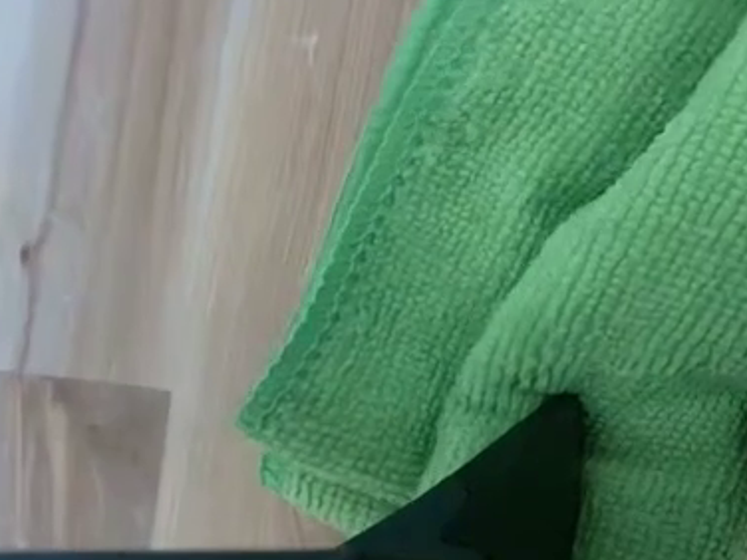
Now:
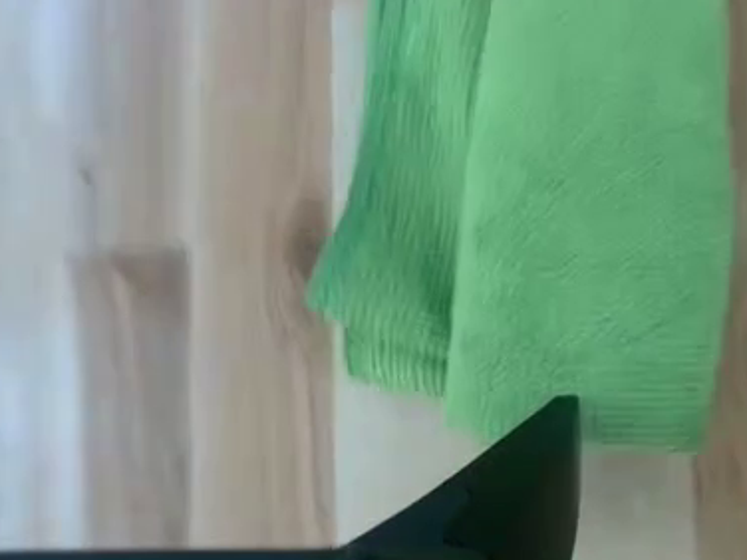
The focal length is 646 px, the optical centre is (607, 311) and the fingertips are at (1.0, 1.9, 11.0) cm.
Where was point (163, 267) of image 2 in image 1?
[125, 402]
